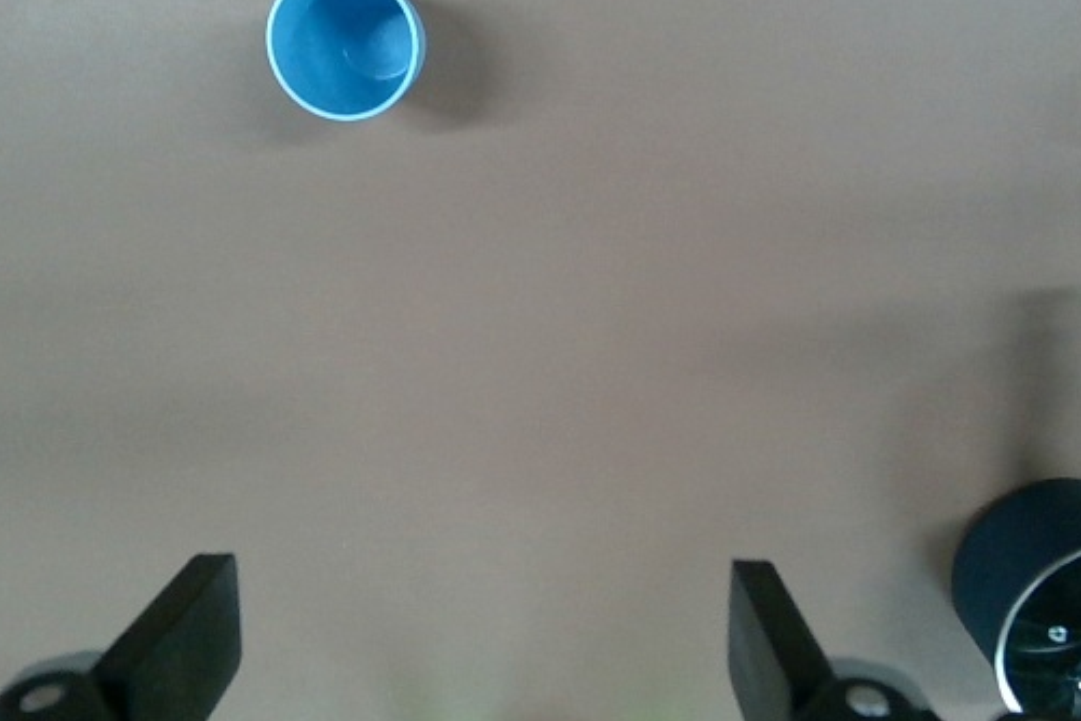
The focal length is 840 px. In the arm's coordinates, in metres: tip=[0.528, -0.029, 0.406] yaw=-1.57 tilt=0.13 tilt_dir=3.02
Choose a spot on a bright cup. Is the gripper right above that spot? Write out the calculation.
Bright cup: at (348, 39)
Where the gripper would land: (534, 216)
Gap right in the image ≈ -0.116 m
Gap up in the image ≈ 0.116 m
Image right, in the arm's axes = (cos(yaw), sin(yaw)) = (cos(-1.57), sin(-1.57)) = (0.001, -1.000)
Image up, in the arm's axes = (-sin(yaw), cos(yaw)) = (1.000, 0.001)
Move = gap right * image right + gap up * image up = -0.116 * (0.001, -1.000) + 0.116 * (1.000, 0.001) = (0.116, 0.116) m
New position = tip + move = (0.528, -0.029) + (0.116, 0.116) = (0.644, 0.087) m
Distance to move = sqrt(0.116^2 + 0.116^2) = 0.164 m
Lined up (within 0.02 m)? 0.164 >= 0.02, so no
